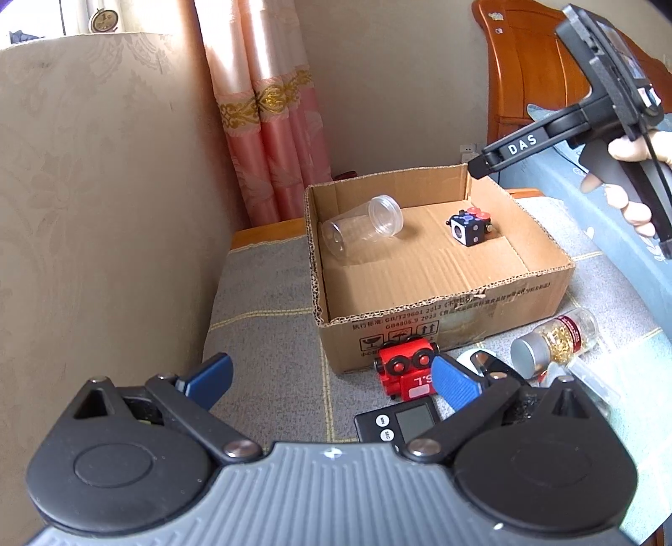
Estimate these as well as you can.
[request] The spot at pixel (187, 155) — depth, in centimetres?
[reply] 40.7 centimetres
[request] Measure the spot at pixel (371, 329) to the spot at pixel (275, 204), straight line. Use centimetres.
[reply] 43.1 centimetres
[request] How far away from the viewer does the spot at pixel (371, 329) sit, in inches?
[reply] 9.5 inches
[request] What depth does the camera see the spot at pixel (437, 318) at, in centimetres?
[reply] 24.8 centimetres
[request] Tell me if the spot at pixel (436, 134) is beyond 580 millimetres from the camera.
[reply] Yes
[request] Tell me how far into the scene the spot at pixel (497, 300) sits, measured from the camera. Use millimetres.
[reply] 244 millimetres
